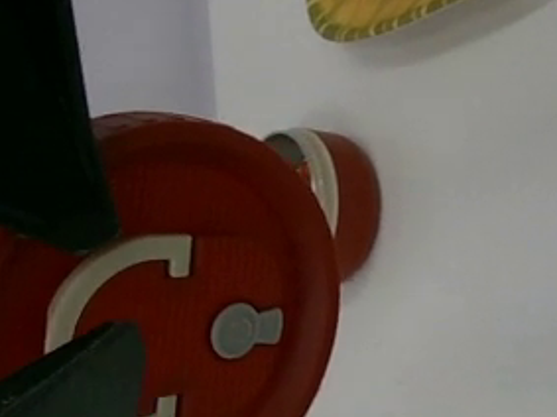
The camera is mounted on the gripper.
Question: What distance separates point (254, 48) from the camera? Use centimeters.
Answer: About 70.5 centimeters.

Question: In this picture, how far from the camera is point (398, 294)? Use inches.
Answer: About 20.2 inches.

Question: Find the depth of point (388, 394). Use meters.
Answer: About 0.516 meters.

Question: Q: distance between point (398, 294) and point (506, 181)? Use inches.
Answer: About 4.7 inches.

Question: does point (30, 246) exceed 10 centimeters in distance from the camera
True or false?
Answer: True.

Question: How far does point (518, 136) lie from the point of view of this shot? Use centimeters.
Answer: About 42.7 centimeters.

